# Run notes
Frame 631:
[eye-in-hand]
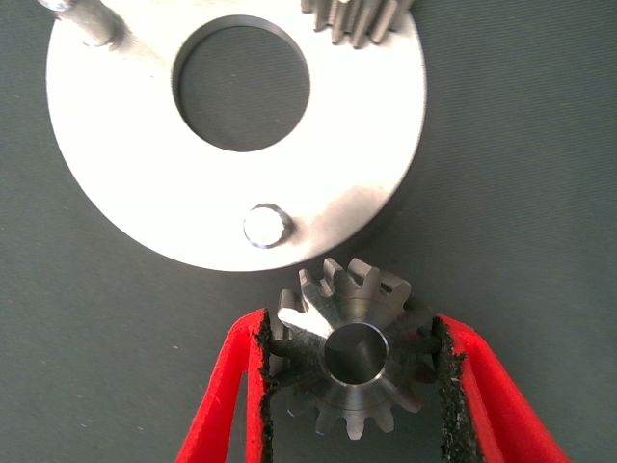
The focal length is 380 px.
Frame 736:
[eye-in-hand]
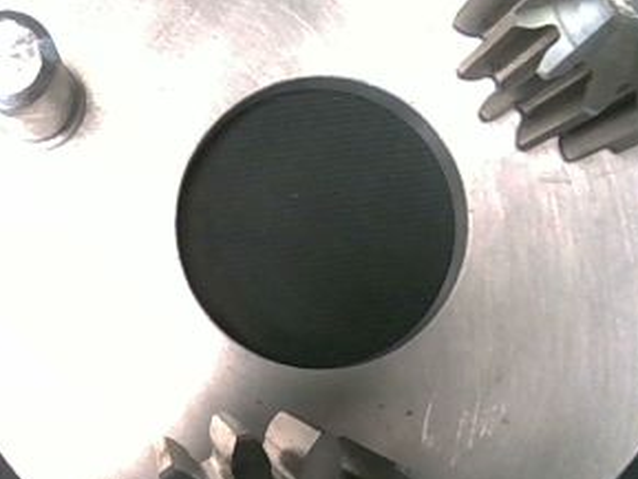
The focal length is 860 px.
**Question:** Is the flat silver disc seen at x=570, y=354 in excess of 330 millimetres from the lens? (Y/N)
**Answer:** N

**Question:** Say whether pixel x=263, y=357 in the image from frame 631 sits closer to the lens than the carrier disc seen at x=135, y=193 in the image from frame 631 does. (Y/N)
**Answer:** Y

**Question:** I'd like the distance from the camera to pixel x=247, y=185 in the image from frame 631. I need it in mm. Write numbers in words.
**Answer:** one hundred thirty-five millimetres

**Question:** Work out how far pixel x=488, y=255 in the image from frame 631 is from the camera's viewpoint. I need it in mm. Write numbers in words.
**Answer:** one hundred forty-nine millimetres

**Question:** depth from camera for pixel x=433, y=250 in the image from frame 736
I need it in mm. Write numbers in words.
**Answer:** one hundred fifty-nine millimetres

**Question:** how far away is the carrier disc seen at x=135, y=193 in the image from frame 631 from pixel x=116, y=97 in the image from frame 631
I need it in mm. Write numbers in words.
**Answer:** thirty-four millimetres

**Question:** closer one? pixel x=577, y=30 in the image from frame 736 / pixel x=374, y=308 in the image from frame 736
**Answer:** pixel x=577, y=30 in the image from frame 736

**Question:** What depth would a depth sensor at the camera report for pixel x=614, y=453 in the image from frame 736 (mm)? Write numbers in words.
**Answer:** one hundred fifty-three millimetres

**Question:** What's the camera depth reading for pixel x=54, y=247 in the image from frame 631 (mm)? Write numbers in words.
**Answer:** one hundred thirty-five millimetres

